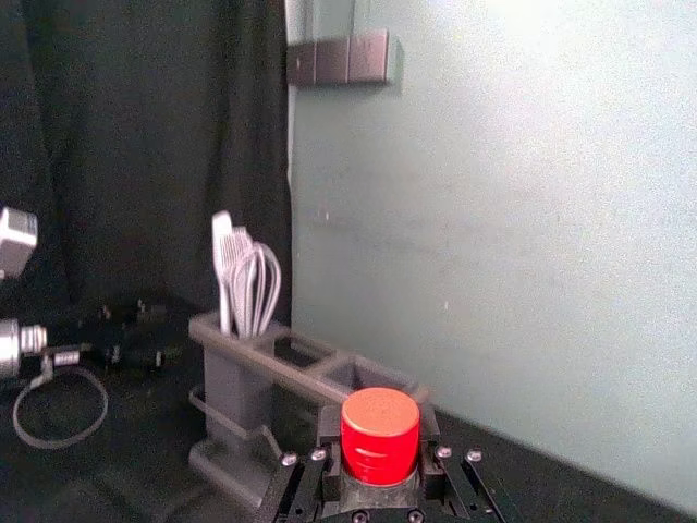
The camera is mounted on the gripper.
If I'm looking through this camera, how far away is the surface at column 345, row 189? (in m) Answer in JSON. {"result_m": 0.964}
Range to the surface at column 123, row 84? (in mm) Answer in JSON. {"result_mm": 808}
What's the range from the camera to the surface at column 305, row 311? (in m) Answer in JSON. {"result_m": 1.105}
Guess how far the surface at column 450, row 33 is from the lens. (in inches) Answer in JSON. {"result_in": 30.2}
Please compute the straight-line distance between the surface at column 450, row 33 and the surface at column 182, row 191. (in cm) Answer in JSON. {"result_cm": 62.4}
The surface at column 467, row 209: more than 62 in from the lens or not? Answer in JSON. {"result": false}
